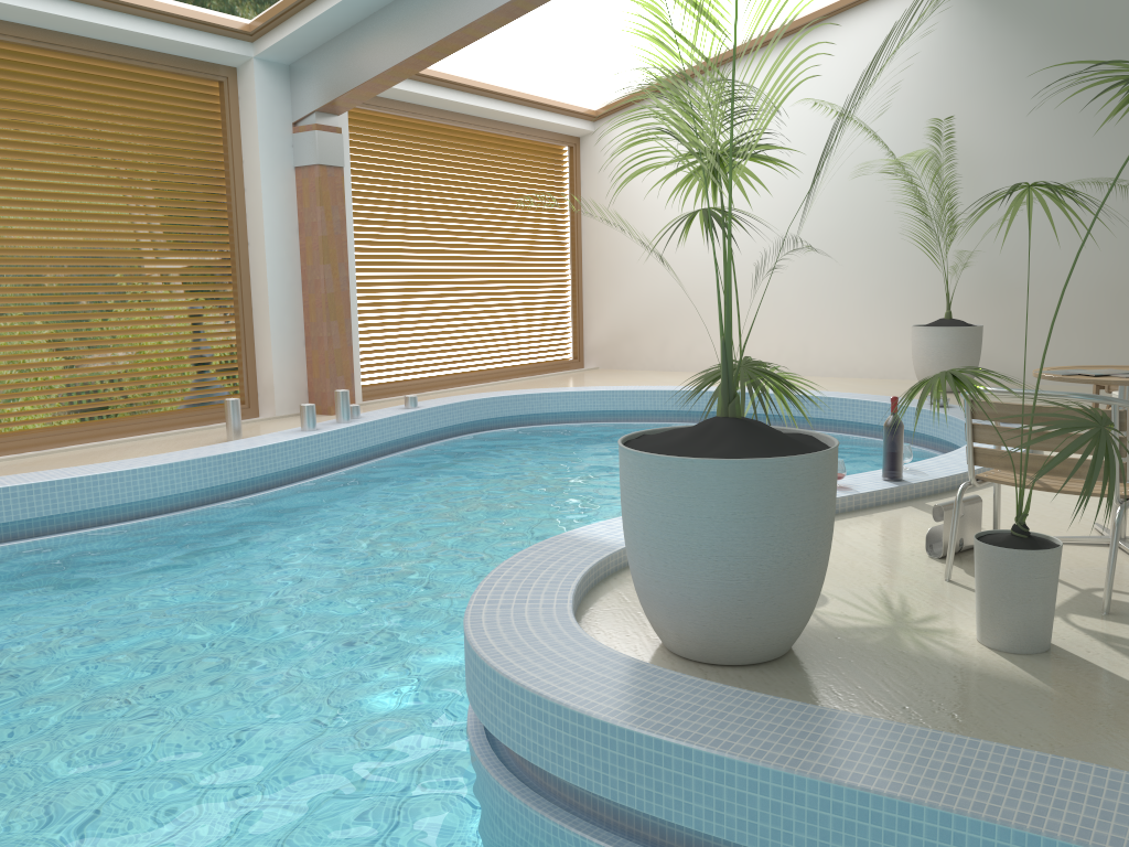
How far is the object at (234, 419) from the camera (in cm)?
738.3
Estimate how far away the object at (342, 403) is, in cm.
770.4
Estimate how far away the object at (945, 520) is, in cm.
401.1
